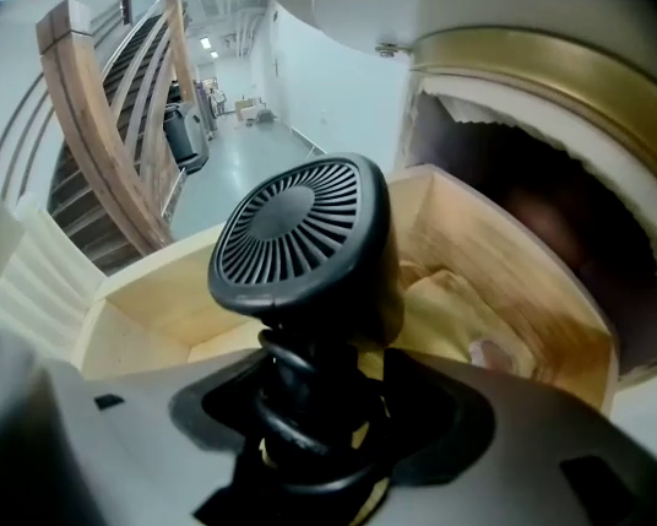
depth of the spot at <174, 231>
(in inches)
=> It's roughly 41.7 inches from the lens.
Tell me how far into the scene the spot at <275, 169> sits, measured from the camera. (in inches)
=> Estimated at 62.1 inches.
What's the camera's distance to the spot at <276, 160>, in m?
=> Estimated at 1.722 meters.
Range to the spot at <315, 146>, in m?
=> It's about 1.743 meters away.
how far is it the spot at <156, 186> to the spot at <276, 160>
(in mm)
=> 1154 millimeters or so.
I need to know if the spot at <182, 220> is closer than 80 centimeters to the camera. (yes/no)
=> No.
